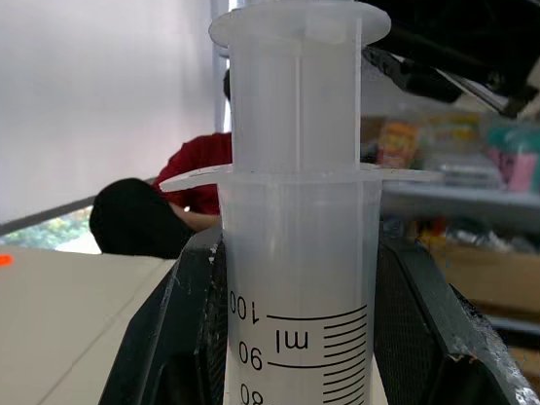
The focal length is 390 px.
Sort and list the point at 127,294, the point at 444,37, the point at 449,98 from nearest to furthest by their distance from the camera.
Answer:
the point at 444,37, the point at 449,98, the point at 127,294

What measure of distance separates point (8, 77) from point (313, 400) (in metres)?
0.955

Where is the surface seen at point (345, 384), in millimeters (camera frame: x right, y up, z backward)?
(17, -40, -85)

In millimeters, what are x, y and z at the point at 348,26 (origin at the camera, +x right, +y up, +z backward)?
(16, 35, -76)

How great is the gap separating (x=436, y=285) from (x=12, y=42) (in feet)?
3.252

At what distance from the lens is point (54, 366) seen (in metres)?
0.321

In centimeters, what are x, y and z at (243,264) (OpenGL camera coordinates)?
(-0.6, -1.4, -8.4)

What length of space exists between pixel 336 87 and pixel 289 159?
0.017m

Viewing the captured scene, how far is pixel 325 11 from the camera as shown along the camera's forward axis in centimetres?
7.4

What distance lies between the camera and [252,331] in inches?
3.31

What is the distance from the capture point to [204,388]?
0.062m

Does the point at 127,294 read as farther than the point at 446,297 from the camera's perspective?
Yes

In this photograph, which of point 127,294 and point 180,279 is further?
point 127,294

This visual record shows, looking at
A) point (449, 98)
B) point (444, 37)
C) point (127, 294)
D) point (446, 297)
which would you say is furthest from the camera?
point (127, 294)

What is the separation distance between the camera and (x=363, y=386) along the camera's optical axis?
0.089 m

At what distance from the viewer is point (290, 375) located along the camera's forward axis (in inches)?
3.23

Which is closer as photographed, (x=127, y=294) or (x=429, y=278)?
(x=429, y=278)

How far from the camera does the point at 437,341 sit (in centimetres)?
6.0

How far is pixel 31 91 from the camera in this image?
33.10 inches

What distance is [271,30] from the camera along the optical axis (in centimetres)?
7.5

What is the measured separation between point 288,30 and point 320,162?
0.027 meters

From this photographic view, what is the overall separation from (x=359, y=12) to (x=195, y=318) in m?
0.066

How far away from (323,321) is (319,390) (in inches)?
0.65
